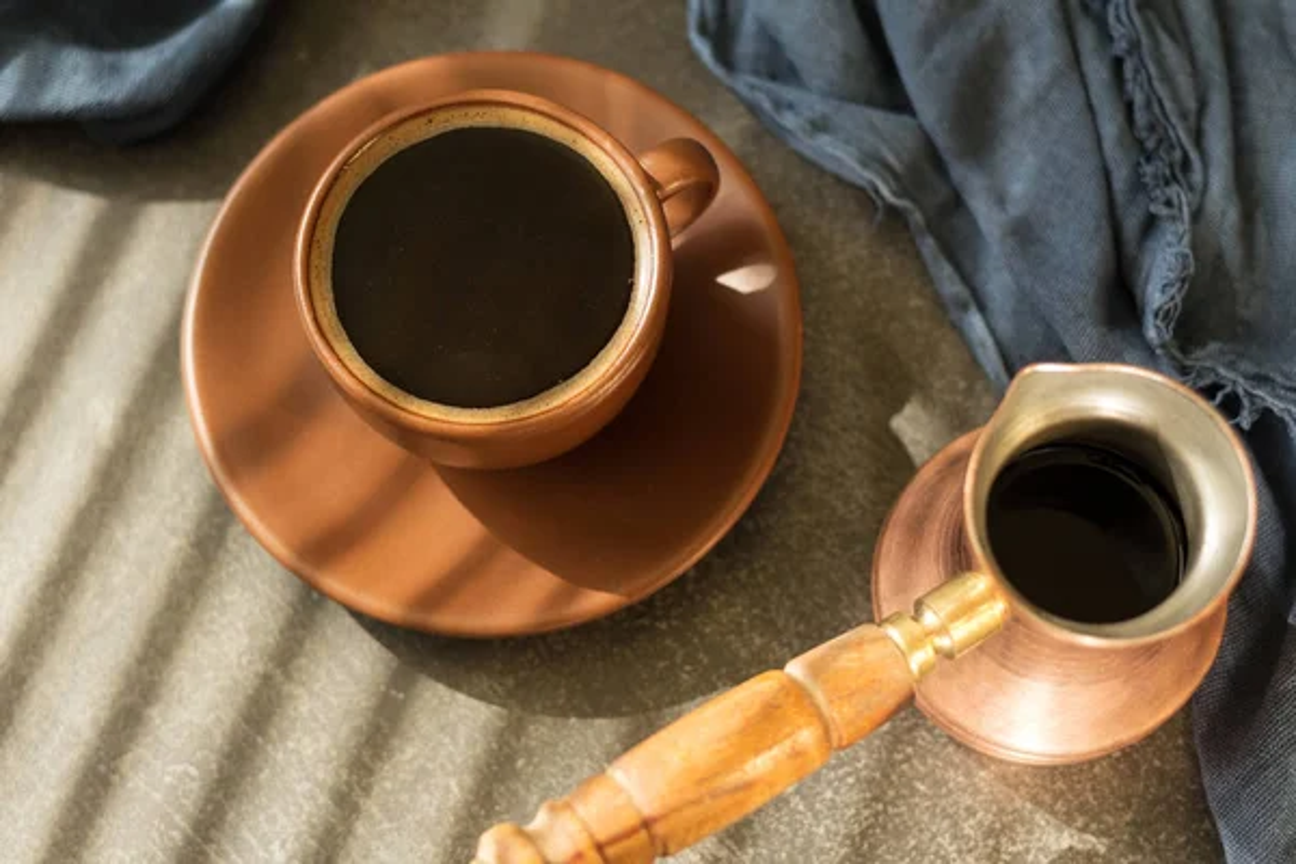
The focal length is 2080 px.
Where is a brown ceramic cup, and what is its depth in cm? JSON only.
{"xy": [567, 402], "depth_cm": 44.4}
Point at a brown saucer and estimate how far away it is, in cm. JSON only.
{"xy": [519, 513], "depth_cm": 47.8}
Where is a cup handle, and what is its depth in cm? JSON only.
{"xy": [681, 180], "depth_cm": 46.3}
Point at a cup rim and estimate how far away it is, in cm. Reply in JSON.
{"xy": [554, 396], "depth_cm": 44.7}
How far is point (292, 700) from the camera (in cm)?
50.2
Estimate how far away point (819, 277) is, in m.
0.536
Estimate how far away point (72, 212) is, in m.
0.543
